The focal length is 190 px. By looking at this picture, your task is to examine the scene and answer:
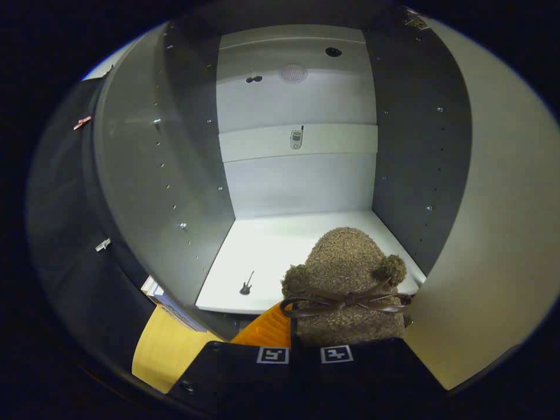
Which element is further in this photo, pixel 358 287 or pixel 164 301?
pixel 164 301

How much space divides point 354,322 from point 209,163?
352 mm

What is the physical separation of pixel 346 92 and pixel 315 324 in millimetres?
424

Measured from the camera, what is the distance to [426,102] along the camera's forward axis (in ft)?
0.51

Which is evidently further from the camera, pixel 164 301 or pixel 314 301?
pixel 164 301

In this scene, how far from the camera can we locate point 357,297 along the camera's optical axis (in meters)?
0.10

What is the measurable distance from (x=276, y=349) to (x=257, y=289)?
0.628ft

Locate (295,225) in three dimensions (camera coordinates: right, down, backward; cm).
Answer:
(3.2, 3.7, -40.1)

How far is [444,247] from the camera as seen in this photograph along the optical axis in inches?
6.22

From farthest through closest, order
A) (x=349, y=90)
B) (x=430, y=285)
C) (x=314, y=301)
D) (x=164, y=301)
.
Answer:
(x=164, y=301) > (x=349, y=90) > (x=430, y=285) > (x=314, y=301)

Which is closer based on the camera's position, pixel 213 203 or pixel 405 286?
pixel 405 286

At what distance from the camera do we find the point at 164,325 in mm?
446

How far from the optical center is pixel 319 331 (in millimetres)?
83

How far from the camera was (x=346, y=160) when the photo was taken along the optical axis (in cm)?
37.8

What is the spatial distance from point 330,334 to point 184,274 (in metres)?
0.21

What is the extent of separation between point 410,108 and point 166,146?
1.139 feet

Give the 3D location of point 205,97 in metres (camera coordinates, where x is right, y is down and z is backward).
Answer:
(-0.151, -0.244, -0.281)

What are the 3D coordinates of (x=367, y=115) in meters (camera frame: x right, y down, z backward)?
(0.172, -0.231, -0.322)

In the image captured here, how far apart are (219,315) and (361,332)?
0.30 metres

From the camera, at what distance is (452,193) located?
0.15m

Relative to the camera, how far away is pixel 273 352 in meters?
0.06

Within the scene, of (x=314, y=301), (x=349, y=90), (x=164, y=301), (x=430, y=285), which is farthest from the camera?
(x=164, y=301)

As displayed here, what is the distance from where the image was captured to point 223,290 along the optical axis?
0.24 m
